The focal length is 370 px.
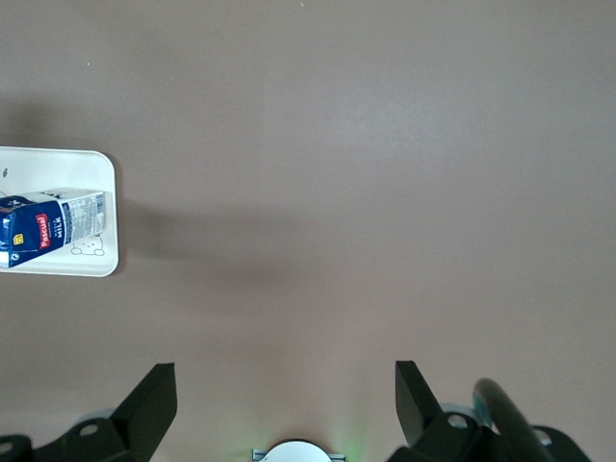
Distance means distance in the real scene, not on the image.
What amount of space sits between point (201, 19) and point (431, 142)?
1.377 ft

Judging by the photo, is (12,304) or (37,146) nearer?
(37,146)

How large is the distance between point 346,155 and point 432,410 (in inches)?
21.29

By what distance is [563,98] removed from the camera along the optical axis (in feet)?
1.96

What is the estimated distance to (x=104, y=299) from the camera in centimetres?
67.8

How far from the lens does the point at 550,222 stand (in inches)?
25.06

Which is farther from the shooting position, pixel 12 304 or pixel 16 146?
pixel 12 304

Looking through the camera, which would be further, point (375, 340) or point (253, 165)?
point (375, 340)

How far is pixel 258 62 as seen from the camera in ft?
1.96

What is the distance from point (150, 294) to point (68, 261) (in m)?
0.15

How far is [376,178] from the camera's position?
24.73 inches

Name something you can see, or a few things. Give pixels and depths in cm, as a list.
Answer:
- tray (97, 173): 63.0 cm
- milk (48, 223): 50.7 cm

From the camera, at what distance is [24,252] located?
0.47 metres

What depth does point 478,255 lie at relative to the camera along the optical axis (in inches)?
25.56

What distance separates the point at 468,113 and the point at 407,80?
0.372 feet

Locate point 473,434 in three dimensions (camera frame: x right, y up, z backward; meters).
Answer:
(0.044, -0.054, -0.099)

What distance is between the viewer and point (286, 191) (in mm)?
635

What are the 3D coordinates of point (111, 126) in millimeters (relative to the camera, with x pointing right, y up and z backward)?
(-334, 178, -620)
